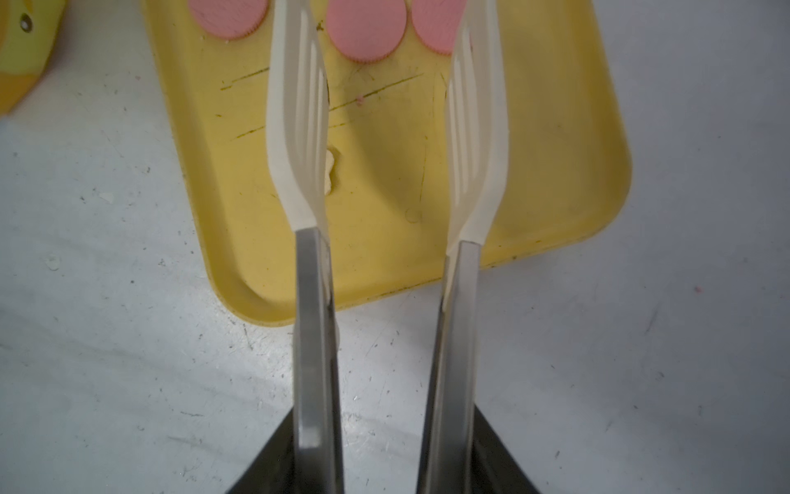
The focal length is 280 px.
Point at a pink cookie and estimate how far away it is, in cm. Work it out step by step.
Location: (366, 24)
Edge pixels: (327, 31), (404, 31)
Span in the image = 404 − 327 = 77 px
True span ≈ 4.2 cm
Depth = focal length × true span / span in the image = 280 × 4.2 / 77 = 15.3 cm
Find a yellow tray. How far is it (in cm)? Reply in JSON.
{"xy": [569, 175], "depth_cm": 14.8}
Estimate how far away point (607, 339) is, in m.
0.150
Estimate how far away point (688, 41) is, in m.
0.150
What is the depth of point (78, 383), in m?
0.158
